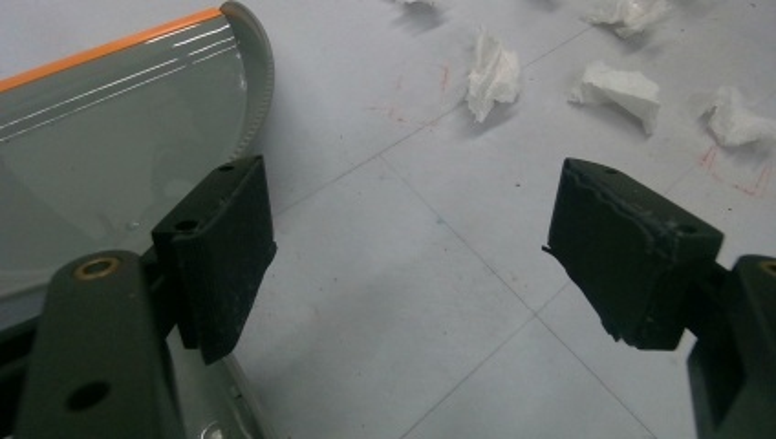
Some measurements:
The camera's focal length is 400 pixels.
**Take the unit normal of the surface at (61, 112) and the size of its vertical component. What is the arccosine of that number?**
6°

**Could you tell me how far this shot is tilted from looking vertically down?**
30°

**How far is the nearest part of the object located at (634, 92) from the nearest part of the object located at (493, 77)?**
3 centimeters

